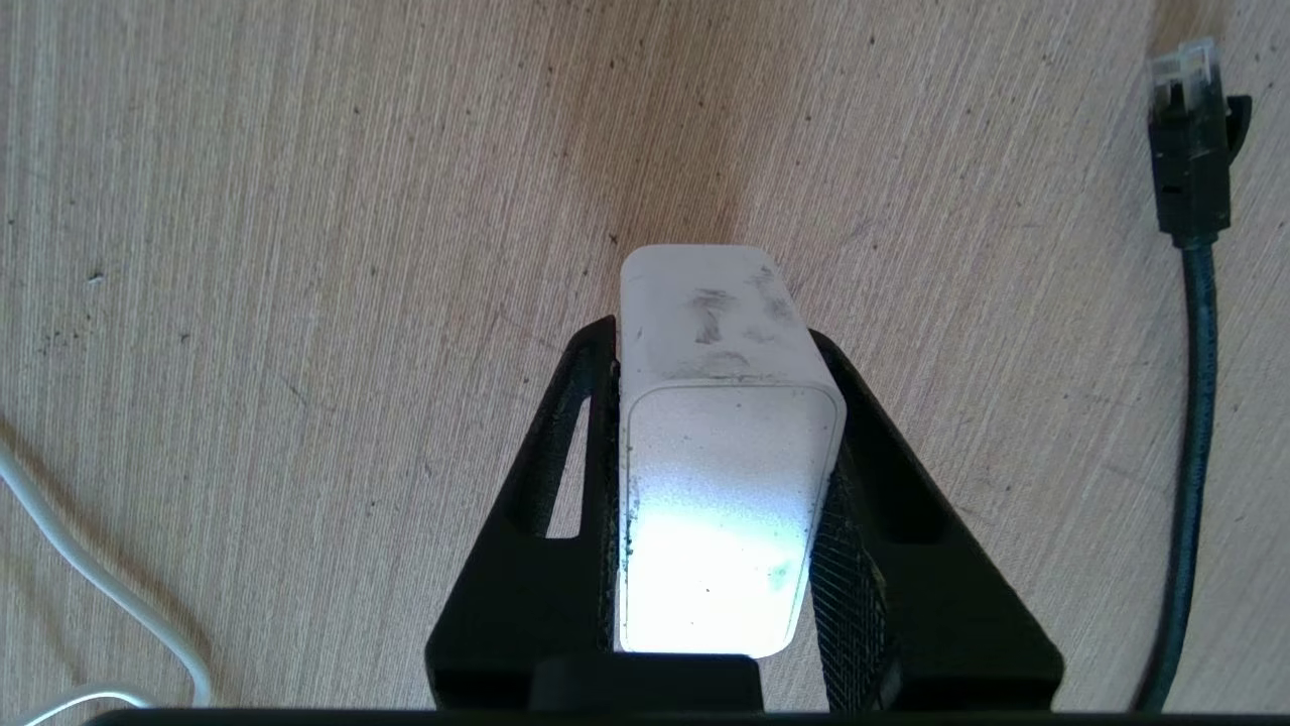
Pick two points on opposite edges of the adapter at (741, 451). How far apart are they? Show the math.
Real span ~ 3.2 cm
Endpoints: (619, 450), (838, 452)
Span in the image = sqrt((838 - 619)**2 + (452 - 450)**2) = 219 px
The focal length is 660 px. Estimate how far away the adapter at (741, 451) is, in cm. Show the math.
Depth = focal length * real span / span in the image = 660 * 3.2 / 219 = 9.6 cm
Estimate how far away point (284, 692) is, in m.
0.172
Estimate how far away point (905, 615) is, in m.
0.073
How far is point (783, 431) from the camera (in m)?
0.093
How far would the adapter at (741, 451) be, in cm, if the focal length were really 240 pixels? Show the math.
Depth = focal length * real span / span in the image = 240 * 3.2 / 219 = 3.5 cm
